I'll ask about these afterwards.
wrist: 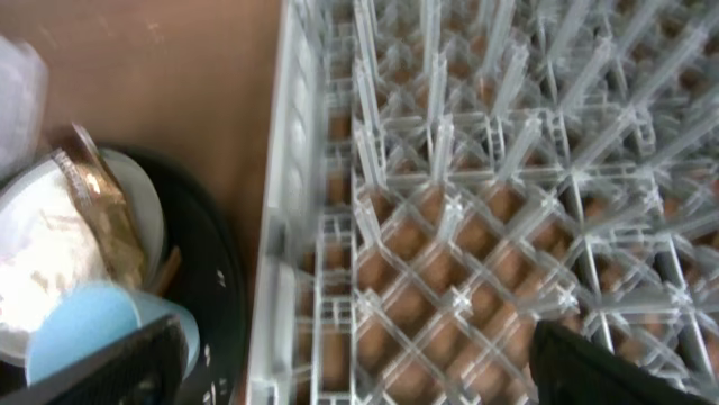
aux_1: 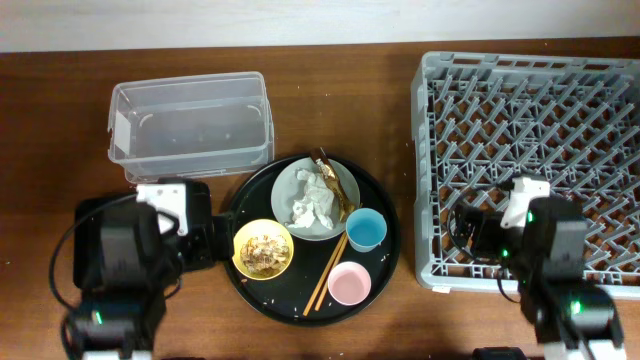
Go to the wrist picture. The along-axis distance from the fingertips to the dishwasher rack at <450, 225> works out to 14.8 centimeters.
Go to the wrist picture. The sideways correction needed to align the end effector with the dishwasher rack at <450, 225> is 6.3 centimeters to the right.
